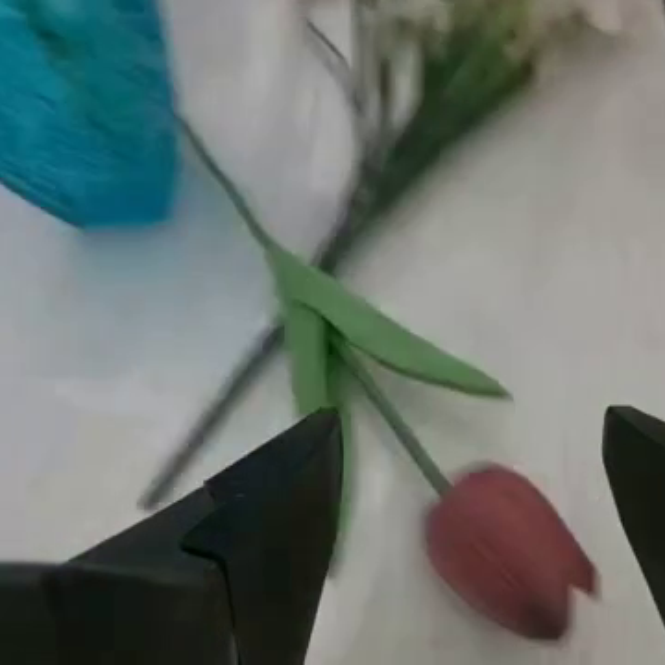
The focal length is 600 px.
Query: Would you mind estimating how wide the maroon tulip bud at <507, 551> is? Round it.
Result: To grasp the maroon tulip bud at <507, 551>, the gripper must open about 0.04 m.
